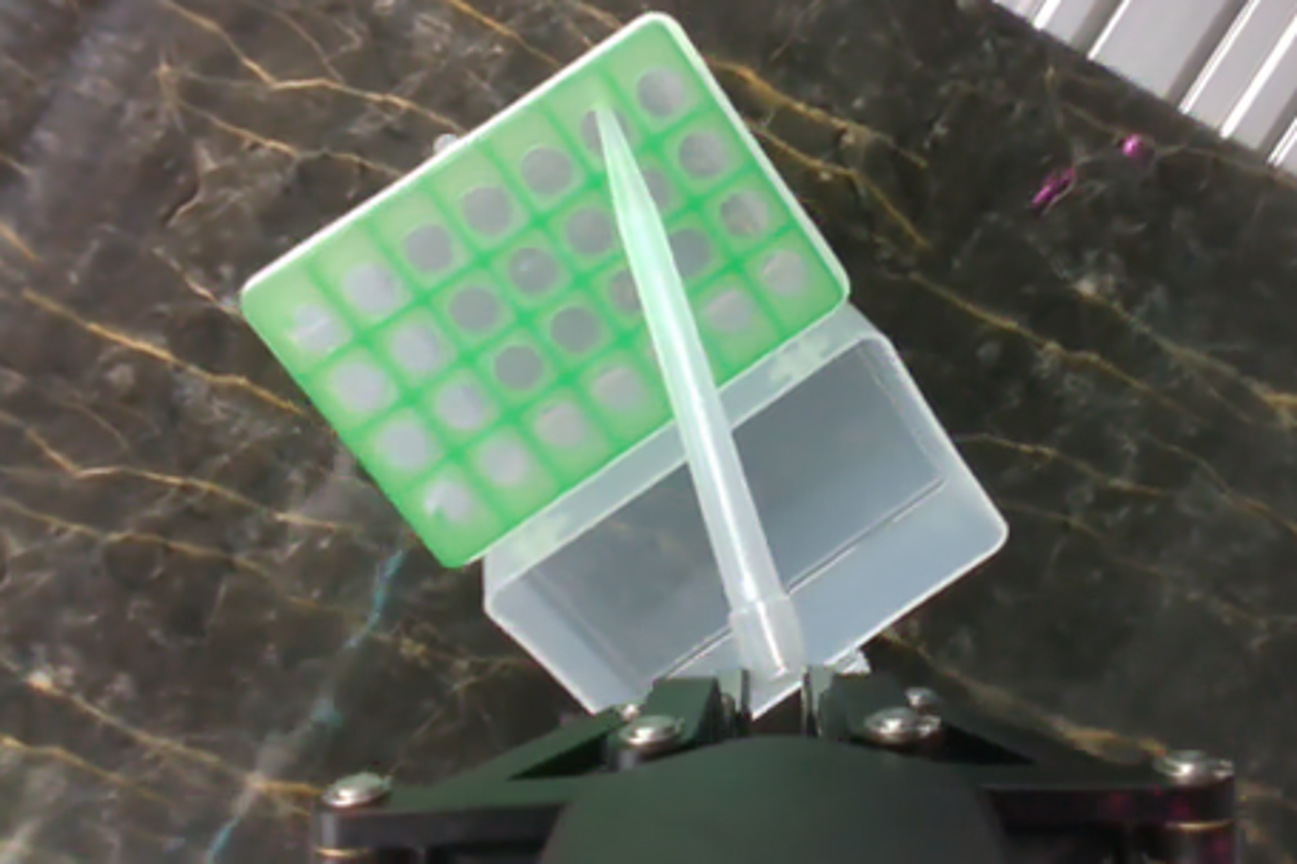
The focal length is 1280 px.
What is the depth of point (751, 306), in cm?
31.7
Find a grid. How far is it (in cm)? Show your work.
Location: (443, 317)
Endpoints: (341, 433), (756, 146)
Apparent size = √((756 - 341)² + (433 - 146)²) = 505 px
Real size ≈ 12.2 cm
Depth = focal length · real size / apparent size = 1280 · 12.2 / 505 = 30.9 cm
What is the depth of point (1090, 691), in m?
0.487
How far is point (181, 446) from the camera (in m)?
0.438
